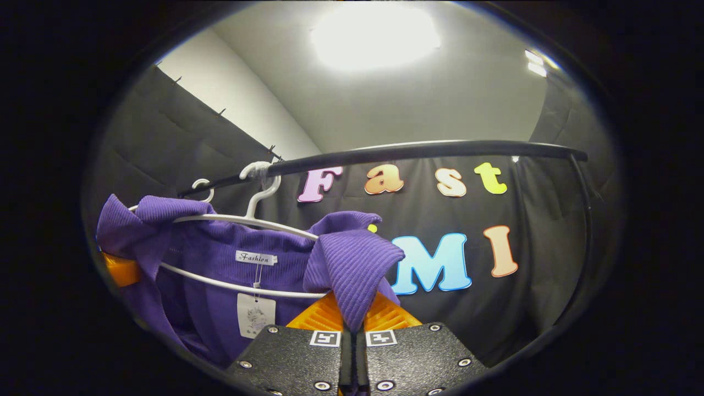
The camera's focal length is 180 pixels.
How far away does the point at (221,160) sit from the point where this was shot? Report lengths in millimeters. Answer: roughly 863 mm
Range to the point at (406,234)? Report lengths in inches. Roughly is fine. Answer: roughly 31 in
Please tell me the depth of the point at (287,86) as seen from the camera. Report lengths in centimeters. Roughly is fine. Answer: roughly 165 cm
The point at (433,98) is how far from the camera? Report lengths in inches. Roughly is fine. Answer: roughly 63 in
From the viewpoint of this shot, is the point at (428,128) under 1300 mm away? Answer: no
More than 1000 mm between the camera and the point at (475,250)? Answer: no
